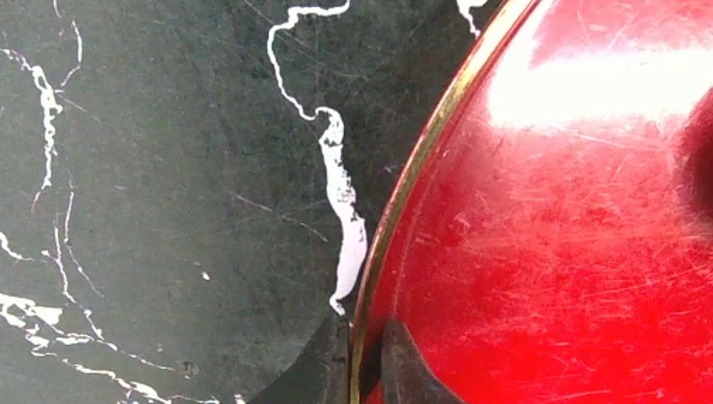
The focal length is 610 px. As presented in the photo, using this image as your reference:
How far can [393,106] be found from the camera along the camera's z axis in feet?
0.412

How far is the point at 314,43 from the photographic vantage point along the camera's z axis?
0.394ft

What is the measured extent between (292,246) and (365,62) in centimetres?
4.6

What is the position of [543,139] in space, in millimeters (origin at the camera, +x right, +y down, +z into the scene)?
(38, -13, 125)

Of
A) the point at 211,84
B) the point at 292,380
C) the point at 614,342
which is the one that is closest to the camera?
the point at 292,380

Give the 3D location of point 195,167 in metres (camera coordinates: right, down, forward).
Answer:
(-0.034, -0.007, 0.134)

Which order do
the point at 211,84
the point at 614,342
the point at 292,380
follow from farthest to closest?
the point at 614,342, the point at 211,84, the point at 292,380

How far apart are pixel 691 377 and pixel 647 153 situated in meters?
0.067

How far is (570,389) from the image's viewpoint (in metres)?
0.156

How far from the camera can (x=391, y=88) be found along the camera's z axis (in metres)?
0.124

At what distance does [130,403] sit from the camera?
17.0cm

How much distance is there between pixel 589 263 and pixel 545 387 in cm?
3.9

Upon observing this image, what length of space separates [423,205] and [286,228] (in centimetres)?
3.2

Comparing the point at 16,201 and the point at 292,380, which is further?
the point at 16,201

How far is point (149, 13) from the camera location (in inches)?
4.69

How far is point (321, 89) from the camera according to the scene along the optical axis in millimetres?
125

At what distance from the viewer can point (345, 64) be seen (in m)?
0.122

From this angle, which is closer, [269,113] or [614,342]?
[269,113]

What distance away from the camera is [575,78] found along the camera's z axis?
11.9 cm

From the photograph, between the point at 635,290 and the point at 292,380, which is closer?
the point at 292,380

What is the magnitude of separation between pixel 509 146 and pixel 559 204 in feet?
0.060

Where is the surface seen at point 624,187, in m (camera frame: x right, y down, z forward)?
(0.057, -0.003, 0.129)
